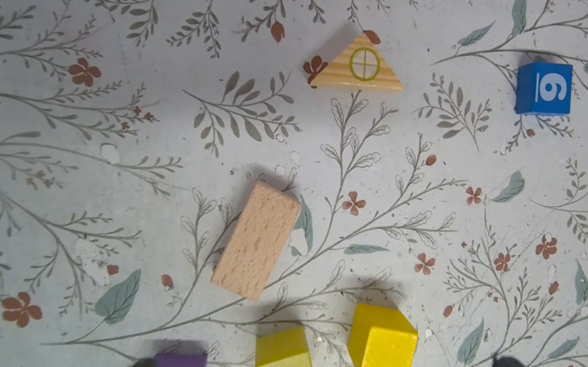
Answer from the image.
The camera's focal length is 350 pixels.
between the spot at (571, 359) and the wooden triangle near (358, 64) which is further from camera Answer: spot at (571, 359)
The spot at (114, 151) — depth (cm)? No need to be exact. Just the number. Answer: 21
Distance from the wooden triangle near (358, 64) to the tan block near (257, 240) (cm)? No need to be exact. Just the number. Answer: 11
the camera and the tan block near (257, 240) more than 10 centimeters apart? True or false? Answer: true
Give me the range from the camera to the spot at (359, 239). Measure in cm. No need to be exact. Just the number. Answer: 22
How far is the spot at (126, 325) from the spot at (114, 151) (cm)? No need to be exact. Just the number. Answer: 9
